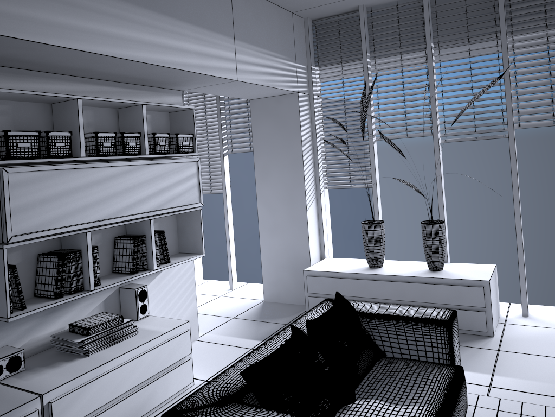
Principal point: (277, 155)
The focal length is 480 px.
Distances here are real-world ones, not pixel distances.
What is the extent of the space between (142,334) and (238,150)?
9.90 feet

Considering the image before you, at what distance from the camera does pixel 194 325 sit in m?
4.24

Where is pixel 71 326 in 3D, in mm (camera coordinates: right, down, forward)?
(-1284, 1062, 2975)

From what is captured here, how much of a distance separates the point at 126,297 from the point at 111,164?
1.03m

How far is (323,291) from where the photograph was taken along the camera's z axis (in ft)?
14.9

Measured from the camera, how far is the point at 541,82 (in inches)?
166

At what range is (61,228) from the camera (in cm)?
282

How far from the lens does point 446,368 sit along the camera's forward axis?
2.66m

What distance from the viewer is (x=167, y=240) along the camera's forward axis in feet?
13.1

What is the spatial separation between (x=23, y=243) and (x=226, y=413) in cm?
151

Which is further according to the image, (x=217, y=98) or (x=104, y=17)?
(x=217, y=98)

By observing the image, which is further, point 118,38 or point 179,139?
point 179,139

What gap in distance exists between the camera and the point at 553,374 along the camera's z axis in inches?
123

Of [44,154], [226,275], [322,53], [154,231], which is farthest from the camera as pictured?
[226,275]

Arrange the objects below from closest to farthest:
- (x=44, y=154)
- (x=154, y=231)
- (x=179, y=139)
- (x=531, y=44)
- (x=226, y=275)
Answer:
(x=44, y=154) < (x=154, y=231) < (x=179, y=139) < (x=531, y=44) < (x=226, y=275)

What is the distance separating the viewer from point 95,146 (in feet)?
10.2

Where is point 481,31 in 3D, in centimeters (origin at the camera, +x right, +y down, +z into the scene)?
(198, -120, 464)

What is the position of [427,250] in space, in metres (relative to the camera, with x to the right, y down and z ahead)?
(1.34, 0.84, 4.25)

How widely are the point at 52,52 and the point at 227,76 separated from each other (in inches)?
58.8

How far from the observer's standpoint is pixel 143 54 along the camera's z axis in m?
3.09

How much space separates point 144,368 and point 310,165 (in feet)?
8.97

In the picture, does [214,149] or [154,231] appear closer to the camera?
[154,231]

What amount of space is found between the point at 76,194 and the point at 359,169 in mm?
3004
